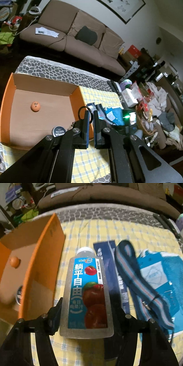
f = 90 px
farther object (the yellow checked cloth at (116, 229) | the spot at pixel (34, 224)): the yellow checked cloth at (116, 229)
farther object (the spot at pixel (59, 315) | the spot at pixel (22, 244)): the spot at pixel (22, 244)
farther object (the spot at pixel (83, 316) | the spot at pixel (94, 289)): the spot at pixel (94, 289)
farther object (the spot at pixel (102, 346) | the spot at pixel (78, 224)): the spot at pixel (78, 224)
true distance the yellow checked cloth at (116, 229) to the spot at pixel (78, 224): 0.128 m
